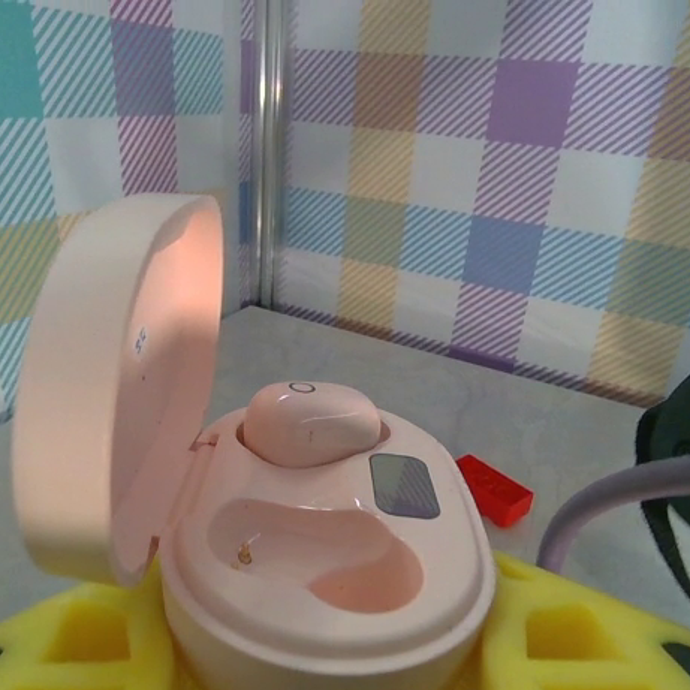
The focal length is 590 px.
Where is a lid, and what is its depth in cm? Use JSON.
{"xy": [111, 318], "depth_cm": 5.2}
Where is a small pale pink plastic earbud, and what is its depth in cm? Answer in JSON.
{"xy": [300, 425], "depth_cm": 8.2}
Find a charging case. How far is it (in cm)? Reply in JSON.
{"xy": [370, 562], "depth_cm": 6.8}
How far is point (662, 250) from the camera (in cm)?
65.1
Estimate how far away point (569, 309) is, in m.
0.719
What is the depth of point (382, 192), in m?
0.781
